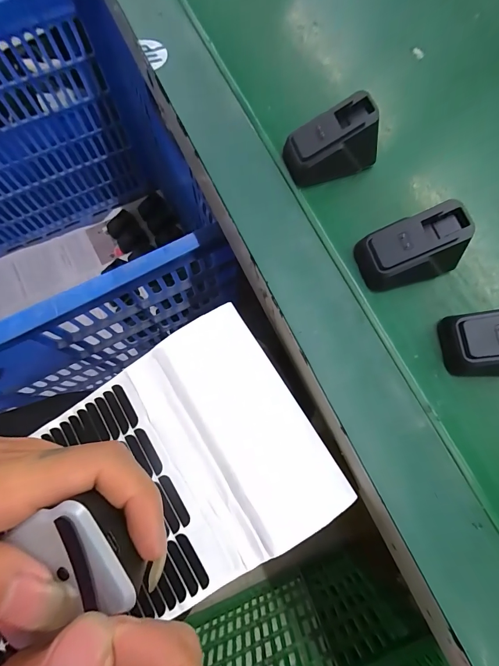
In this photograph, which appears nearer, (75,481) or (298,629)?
(75,481)

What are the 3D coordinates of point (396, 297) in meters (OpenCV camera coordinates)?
(0.108, -0.026, 0.239)

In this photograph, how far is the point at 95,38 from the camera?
1.686ft

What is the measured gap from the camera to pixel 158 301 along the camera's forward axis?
42.8cm

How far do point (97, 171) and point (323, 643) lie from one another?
1.002m

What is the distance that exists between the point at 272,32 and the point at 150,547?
1.370m

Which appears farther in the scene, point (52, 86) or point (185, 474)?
point (52, 86)

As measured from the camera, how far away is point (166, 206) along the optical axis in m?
0.806

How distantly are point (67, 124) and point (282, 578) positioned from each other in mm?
1079

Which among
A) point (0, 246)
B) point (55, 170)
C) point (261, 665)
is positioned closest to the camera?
point (261, 665)

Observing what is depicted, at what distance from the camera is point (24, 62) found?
0.504m

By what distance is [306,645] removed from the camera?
551 mm

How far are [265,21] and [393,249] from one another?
1.168m

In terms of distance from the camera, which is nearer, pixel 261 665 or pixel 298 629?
pixel 261 665

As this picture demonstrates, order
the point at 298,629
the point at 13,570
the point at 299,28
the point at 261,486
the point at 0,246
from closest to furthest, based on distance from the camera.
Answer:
the point at 13,570
the point at 261,486
the point at 298,629
the point at 0,246
the point at 299,28

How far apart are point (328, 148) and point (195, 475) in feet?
0.842

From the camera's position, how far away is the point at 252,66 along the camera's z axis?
114.2 centimetres

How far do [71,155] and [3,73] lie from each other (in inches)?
6.43

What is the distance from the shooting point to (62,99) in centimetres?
57.7

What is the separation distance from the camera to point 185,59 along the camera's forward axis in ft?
0.946

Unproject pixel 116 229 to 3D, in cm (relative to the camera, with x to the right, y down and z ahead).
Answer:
(-32.0, -25.0, 78.5)

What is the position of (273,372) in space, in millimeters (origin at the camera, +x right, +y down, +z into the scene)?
(18, 29, 242)

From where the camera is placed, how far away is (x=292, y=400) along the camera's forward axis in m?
0.238
